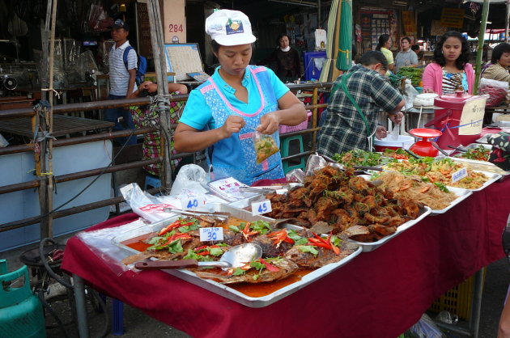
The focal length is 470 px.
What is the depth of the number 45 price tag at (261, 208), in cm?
217.0
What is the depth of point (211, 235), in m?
1.812
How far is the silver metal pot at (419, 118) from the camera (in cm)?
388.3
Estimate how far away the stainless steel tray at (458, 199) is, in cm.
252.1
